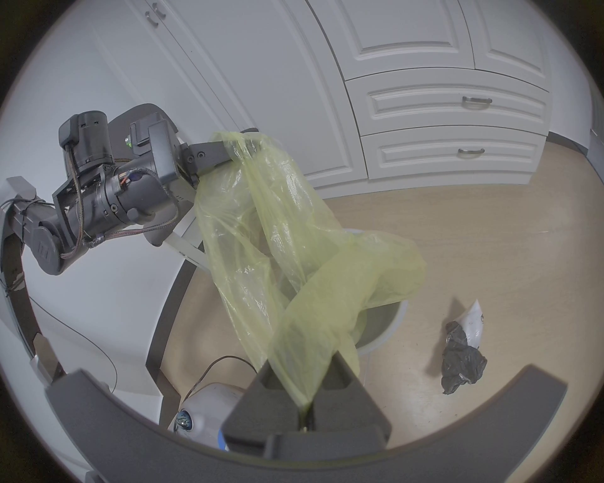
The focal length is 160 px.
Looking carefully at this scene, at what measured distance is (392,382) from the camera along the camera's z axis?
11.32 inches

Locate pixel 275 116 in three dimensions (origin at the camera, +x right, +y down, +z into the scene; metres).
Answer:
(-0.088, -0.421, 0.463)

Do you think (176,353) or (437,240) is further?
(176,353)

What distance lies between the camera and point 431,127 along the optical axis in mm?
357

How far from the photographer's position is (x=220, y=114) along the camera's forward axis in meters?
0.468

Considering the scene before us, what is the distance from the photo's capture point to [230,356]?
500 mm

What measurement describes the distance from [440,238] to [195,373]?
108.6 centimetres

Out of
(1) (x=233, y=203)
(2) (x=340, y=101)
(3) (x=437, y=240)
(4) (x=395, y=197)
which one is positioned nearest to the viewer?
(1) (x=233, y=203)

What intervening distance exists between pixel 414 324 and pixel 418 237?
274mm

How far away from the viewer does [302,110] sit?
1.414 ft

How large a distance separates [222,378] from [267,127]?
3.063ft

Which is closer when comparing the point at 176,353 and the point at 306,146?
the point at 306,146

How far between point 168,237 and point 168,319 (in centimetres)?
83.1

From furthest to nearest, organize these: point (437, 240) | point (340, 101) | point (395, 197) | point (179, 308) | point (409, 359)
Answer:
point (179, 308), point (395, 197), point (437, 240), point (340, 101), point (409, 359)

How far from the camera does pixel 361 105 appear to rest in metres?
0.379

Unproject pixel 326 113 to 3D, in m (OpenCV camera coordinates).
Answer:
(0.078, -0.400, 0.427)

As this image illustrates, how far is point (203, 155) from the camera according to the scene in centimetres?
11.9

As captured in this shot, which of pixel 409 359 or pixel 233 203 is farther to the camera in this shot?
pixel 409 359

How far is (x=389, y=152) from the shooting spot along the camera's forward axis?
48.1 centimetres

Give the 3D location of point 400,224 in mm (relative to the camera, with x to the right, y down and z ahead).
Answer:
(349, -63, 523)

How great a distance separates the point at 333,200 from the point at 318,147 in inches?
10.21

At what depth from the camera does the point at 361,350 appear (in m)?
0.184

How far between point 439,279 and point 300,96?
2.213ft
